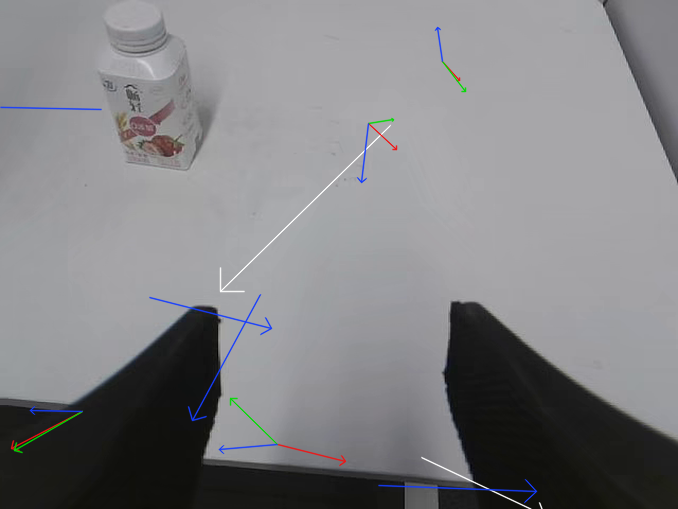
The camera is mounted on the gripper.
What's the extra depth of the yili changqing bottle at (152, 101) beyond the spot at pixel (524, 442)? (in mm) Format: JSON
{"result_mm": 308}
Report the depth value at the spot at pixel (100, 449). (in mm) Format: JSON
{"result_mm": 67}
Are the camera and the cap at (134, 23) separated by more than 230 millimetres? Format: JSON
{"result": true}
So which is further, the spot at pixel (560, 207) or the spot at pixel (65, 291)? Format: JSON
{"result": "spot at pixel (560, 207)"}
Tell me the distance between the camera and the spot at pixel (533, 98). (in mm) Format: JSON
{"result_mm": 550}
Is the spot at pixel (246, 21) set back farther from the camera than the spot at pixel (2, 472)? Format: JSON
{"result": true}
